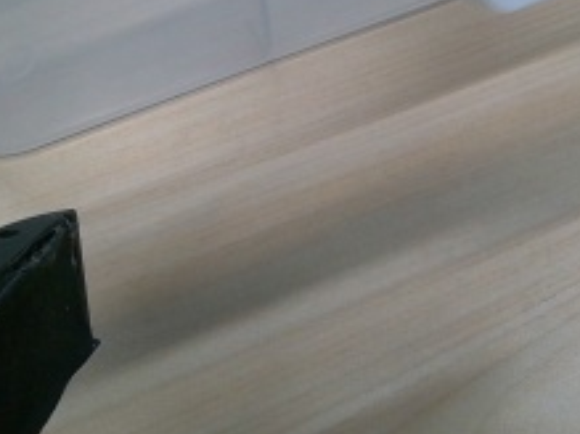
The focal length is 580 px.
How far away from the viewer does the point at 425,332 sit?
13.5cm

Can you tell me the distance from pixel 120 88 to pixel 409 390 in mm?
108

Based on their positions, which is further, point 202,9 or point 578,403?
point 202,9

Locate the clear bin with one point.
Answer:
(83, 3)

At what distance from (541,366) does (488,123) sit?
0.207ft

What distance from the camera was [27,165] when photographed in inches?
6.01

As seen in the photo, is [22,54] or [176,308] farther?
[22,54]

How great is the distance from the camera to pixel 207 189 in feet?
0.487

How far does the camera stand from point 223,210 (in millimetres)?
146

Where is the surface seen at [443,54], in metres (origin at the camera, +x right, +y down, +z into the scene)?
(0.043, -0.046, 0.158)

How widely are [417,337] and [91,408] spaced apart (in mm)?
76

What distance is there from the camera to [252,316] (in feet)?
0.452

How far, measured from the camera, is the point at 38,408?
8.3 cm

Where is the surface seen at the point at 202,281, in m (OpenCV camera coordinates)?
(-0.021, 0.016, 0.141)

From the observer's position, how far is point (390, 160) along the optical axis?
0.149 m

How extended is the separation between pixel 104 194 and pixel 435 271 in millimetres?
86

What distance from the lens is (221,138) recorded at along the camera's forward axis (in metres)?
0.153
